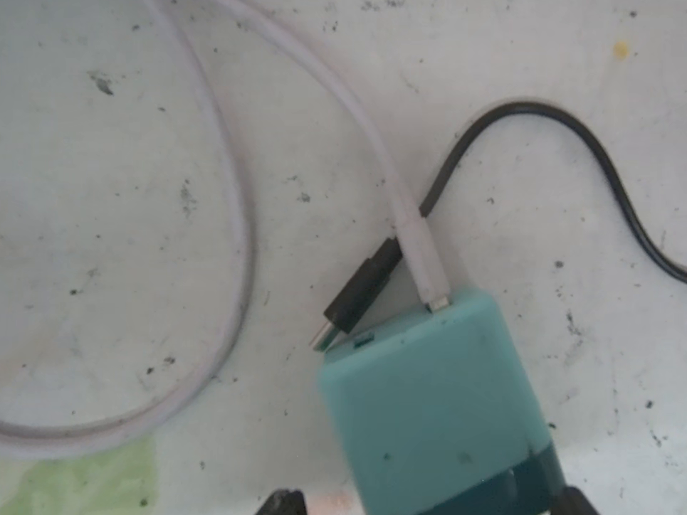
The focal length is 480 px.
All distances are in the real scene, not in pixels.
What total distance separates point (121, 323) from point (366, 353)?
0.203 feet

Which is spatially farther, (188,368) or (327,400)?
(188,368)

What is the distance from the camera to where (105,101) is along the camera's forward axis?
121 millimetres

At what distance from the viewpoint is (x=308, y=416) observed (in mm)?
123

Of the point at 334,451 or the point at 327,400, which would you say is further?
the point at 334,451

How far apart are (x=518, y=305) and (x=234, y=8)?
0.314 ft

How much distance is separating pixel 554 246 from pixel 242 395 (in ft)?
0.279

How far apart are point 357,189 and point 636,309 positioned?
3.13 inches

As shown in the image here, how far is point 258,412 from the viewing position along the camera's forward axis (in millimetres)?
123

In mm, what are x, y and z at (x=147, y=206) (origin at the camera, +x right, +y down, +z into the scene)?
(-44, -11, 122)

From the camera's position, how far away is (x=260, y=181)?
0.120 m

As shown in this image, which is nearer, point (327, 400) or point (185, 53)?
point (327, 400)

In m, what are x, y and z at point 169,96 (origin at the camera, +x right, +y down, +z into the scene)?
(-0.039, -0.035, 0.120)

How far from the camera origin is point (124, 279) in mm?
123

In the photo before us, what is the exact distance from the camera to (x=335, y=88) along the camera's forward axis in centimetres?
11.8

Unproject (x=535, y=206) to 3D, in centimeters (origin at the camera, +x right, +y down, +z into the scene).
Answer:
(5.0, -1.2, 11.7)

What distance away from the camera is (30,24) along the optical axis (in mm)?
121

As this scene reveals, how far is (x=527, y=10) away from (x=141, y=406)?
0.430ft

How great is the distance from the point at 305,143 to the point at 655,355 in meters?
0.105

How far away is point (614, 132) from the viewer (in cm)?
11.5

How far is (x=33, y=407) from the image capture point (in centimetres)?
12.6
